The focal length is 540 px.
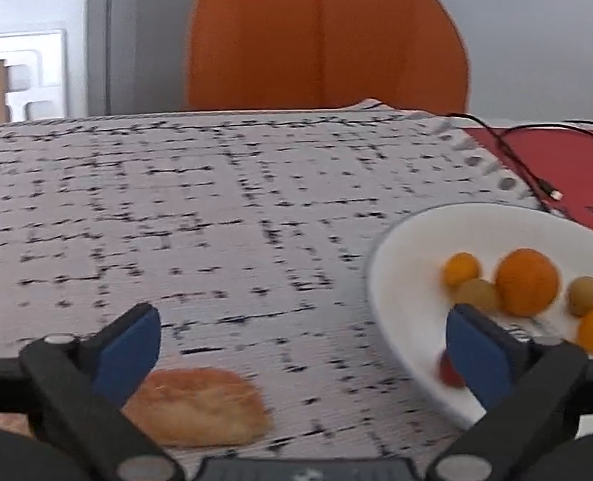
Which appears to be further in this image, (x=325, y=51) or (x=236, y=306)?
(x=325, y=51)

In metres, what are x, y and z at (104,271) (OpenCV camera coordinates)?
(-0.110, 0.019, 0.297)

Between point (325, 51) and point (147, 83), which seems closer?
point (325, 51)

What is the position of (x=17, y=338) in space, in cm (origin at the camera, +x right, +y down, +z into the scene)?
(-14.1, 5.3, 24.7)

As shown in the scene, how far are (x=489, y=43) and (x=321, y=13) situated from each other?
55.4 centimetres

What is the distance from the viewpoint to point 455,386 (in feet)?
0.767

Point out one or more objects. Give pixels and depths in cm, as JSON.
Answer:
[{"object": "large orange", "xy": [528, 280], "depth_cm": 28.5}, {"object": "orange chair", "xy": [323, 26], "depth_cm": 78.5}, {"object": "black-and-white patterned cloth", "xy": [21, 237], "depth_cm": 31.1}]

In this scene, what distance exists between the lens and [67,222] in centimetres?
32.9

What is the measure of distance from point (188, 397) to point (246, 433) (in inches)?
1.13

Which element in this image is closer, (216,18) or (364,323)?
(364,323)

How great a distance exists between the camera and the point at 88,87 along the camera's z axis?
1559 mm

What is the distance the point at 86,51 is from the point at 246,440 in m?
1.561

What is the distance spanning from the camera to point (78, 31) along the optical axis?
1.465 m

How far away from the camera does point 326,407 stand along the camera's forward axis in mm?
243

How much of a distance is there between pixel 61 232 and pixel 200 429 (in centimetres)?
17.1

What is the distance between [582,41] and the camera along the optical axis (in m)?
0.887

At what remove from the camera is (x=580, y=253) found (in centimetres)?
32.5

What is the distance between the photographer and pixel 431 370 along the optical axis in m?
0.241
